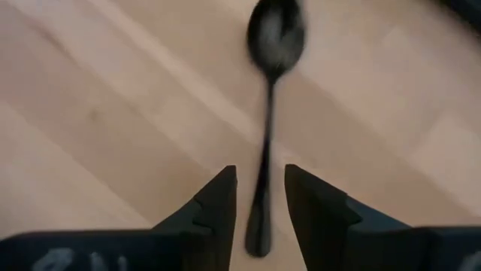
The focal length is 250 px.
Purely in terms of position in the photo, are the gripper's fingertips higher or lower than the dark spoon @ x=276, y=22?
The gripper's fingertips are lower in the photo.
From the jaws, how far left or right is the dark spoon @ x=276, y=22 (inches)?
The arm's lateral step to align the jaws with the dark spoon @ x=276, y=22 is 0.5 in right.
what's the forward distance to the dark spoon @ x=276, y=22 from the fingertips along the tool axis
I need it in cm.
The forward offset of the dark spoon @ x=276, y=22 from the gripper's fingertips along the tool axis is 8.1 cm.
